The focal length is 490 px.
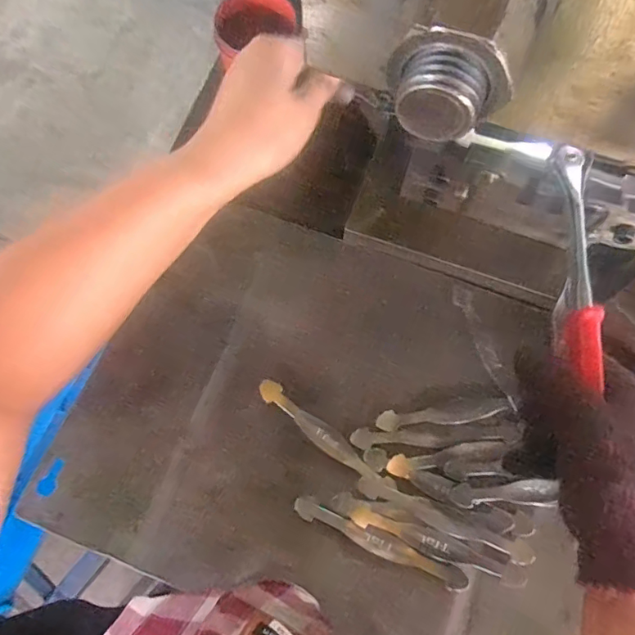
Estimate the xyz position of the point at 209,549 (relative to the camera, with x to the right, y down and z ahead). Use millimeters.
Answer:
(-84, 181, 381)

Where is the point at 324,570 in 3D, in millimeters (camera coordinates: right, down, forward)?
(6, 197, 379)

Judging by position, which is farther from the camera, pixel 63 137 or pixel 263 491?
pixel 63 137

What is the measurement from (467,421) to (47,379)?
32.7cm

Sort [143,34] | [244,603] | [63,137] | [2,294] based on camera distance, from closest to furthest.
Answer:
[2,294] < [244,603] < [63,137] < [143,34]

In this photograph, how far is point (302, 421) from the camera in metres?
0.42

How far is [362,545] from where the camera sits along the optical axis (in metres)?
0.39

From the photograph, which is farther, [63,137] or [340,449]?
[63,137]

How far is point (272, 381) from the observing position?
0.44 m

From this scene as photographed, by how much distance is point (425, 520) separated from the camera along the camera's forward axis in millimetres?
401

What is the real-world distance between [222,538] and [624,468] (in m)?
0.28

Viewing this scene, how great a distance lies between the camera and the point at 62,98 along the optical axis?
144.3 centimetres

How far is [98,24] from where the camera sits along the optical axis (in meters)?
1.50

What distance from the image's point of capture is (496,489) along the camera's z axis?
408 mm

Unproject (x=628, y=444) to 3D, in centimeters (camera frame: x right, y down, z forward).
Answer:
(16.5, 6.8, 26.1)

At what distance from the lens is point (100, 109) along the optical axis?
61.54 inches

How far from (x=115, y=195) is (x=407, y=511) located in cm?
32.0

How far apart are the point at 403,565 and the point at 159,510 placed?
0.660 feet

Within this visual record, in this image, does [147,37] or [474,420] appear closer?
[474,420]

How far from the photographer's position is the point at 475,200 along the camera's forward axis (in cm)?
42.3

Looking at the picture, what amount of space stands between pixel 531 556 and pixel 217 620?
261 millimetres

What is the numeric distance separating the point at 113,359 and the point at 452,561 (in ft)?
1.10

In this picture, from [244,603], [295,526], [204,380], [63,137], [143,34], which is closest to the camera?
[244,603]
